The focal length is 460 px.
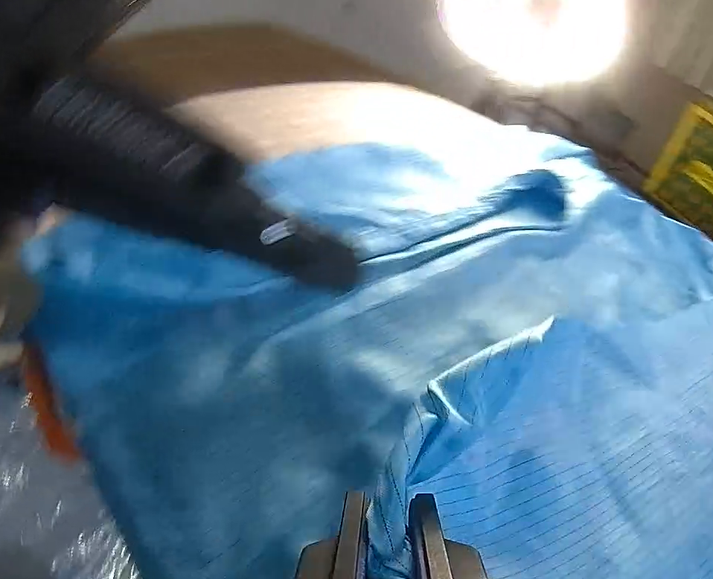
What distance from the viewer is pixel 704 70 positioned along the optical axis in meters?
0.78

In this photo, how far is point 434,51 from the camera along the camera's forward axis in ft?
5.82

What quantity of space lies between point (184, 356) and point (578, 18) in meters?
0.82

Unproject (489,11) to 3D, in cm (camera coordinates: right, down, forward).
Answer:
(21.7, -49.9, 67.8)

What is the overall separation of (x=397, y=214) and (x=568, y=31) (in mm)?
623

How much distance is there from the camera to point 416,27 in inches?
69.89

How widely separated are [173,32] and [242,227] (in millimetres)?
2357

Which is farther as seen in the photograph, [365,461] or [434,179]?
[434,179]

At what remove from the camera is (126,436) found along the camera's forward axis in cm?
18.2

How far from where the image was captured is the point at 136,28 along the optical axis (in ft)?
6.34

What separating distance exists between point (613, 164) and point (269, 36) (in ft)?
5.68

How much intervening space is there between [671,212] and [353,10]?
1.71 m

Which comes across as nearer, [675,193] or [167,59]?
[675,193]

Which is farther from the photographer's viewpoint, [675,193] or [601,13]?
[675,193]

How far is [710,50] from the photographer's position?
0.74 m

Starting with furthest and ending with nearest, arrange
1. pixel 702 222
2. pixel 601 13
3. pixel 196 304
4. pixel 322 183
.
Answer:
pixel 702 222, pixel 601 13, pixel 322 183, pixel 196 304

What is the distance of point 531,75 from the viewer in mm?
768

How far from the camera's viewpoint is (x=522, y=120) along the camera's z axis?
46.71 inches

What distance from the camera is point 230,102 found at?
1.557 feet

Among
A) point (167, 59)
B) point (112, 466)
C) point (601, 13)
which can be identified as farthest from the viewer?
point (167, 59)

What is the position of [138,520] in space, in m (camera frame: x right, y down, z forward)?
(-0.091, 0.089, 0.155)

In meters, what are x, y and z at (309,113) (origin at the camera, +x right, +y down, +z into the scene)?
(-0.051, -0.194, 0.477)

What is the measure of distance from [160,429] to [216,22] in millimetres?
2613
